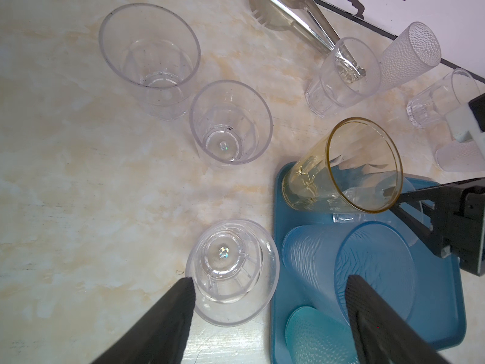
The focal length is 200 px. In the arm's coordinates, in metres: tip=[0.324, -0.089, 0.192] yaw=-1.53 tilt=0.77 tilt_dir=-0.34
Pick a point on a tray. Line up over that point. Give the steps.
Tray: pixel (438, 314)
Spot straight below the gripper: (220, 250)
Offset right in the image ≈ 0.382 m
Offset up in the image ≈ -0.117 m
Image right, in the arm's axes = (cos(yaw), sin(yaw)) = (cos(-1.53), sin(-1.53)) = (0.041, -0.999)
Image up, in the arm's axes = (-sin(yaw), cos(yaw)) = (0.999, 0.041)
Move = offset right × image right + offset up × image up = 0.382 × (0.041, -0.999) + (-0.117) × (0.999, 0.041) = (-0.101, -0.386) m
Goal = tip + move = (0.324, -0.089) + (-0.101, -0.386) = (0.223, -0.475) m
Length of the move = √((-0.101)² + (-0.386)²) = 0.399 m
Lined up before the move (within 0.02 m)? 0.399 ≥ 0.02, so no
